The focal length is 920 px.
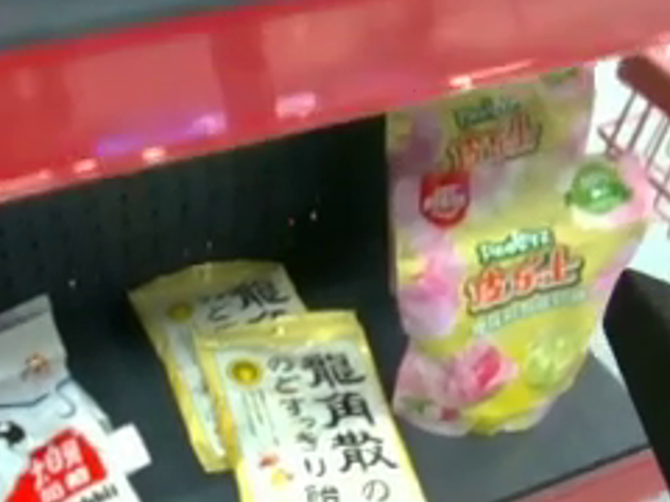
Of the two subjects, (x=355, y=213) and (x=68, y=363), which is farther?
(x=355, y=213)

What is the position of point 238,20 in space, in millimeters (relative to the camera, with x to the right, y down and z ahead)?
(-30, -68, 277)

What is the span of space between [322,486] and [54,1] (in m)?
0.419

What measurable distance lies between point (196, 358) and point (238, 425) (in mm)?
72

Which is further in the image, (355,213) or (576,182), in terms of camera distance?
(355,213)

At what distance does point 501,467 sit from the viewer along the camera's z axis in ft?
2.184

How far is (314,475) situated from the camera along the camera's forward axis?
0.609 metres

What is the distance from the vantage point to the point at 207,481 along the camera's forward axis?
0.618 m

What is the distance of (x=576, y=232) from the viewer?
24.36 inches

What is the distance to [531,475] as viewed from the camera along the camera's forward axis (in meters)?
0.665

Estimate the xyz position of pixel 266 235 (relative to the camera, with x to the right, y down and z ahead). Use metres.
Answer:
(-0.060, -0.012, 0.769)

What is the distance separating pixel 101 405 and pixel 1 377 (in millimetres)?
83

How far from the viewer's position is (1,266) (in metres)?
0.654

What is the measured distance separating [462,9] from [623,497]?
0.501 metres

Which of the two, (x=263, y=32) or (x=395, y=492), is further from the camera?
(x=395, y=492)

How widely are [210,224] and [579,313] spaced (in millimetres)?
283

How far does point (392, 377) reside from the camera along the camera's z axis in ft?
2.291

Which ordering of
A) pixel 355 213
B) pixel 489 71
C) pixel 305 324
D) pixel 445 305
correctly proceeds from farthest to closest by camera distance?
pixel 355 213, pixel 305 324, pixel 445 305, pixel 489 71

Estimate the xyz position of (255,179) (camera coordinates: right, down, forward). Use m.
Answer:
(-0.065, -0.055, 0.727)

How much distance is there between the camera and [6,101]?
248 millimetres

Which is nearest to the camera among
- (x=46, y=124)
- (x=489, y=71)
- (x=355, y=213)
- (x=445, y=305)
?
(x=46, y=124)

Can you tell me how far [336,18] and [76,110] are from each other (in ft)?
0.280

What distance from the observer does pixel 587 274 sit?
63.6 centimetres
